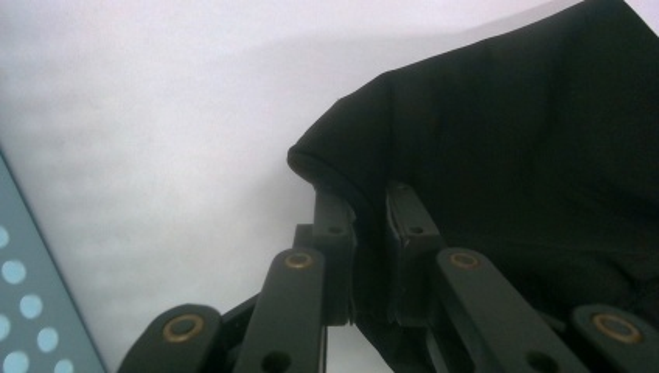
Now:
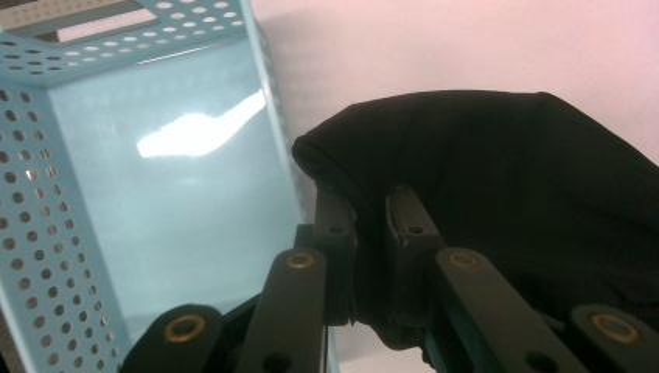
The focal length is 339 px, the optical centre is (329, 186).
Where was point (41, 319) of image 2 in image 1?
out of view
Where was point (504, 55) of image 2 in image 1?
[406, 36]
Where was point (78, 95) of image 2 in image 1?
out of view
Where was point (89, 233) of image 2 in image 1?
out of view
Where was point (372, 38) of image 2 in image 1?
[170, 24]
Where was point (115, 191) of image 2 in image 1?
out of view
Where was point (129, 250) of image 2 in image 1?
out of view
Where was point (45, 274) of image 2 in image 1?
out of view
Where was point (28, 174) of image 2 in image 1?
out of view
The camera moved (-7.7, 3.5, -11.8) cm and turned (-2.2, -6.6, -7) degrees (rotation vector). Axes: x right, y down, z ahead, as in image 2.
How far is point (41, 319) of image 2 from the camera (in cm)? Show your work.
Same point in image 1: out of view, so can't triangulate
Estimated depth: about 23.8 cm
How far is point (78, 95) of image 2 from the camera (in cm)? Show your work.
Same point in image 1: out of view, so can't triangulate
Estimated depth: about 27.7 cm
